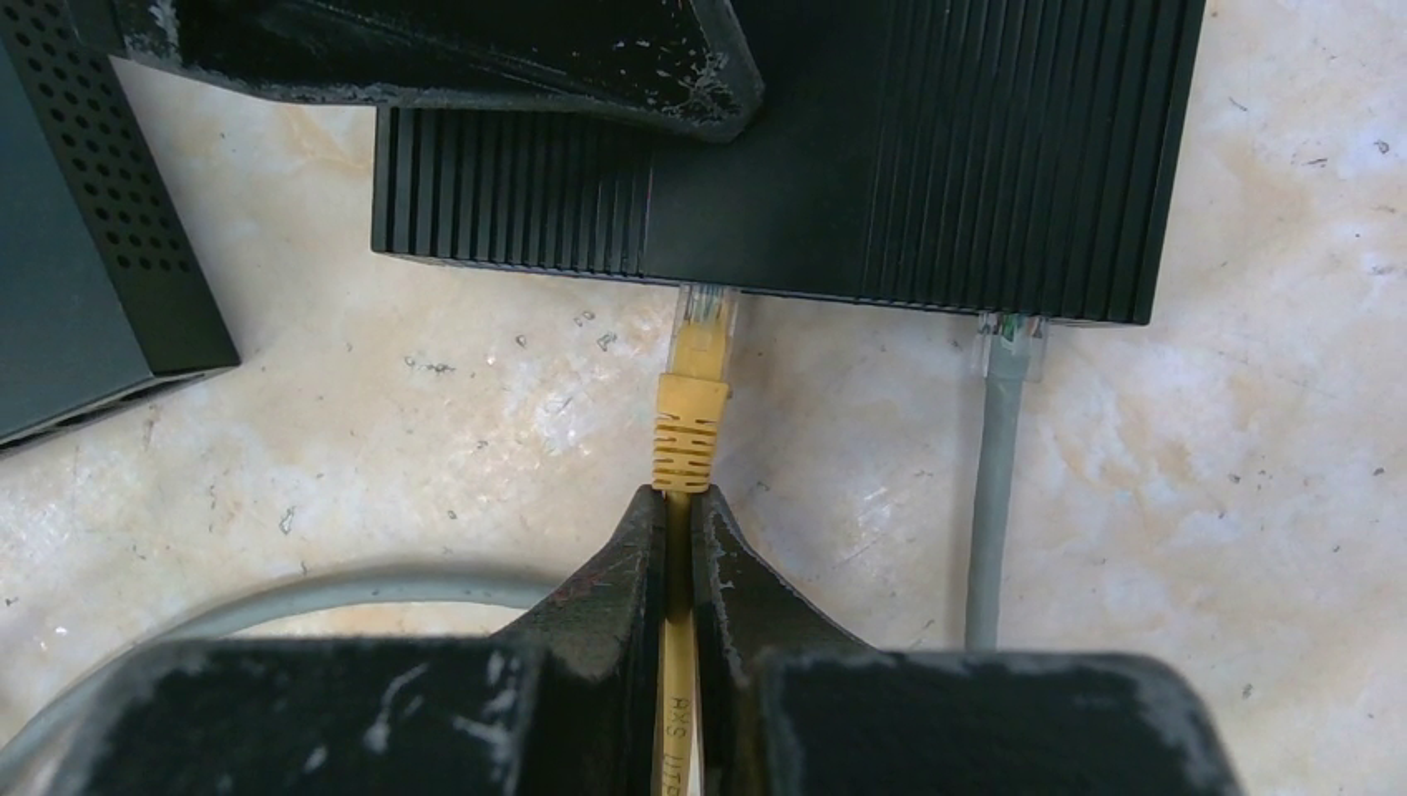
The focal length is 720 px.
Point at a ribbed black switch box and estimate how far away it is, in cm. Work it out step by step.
Pixel: (944, 174)
Edge pixels: (378, 126), (1173, 162)
Apparent size = √((1173 - 378)² + (162 - 126)²) = 796 px
Actual size ≈ 13.6 cm
Depth = focal length · actual size / apparent size = 720 · 13.6 / 796 = 12.3 cm
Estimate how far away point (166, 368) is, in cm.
14.2
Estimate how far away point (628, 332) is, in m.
0.16
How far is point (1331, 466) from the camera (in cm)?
15.0
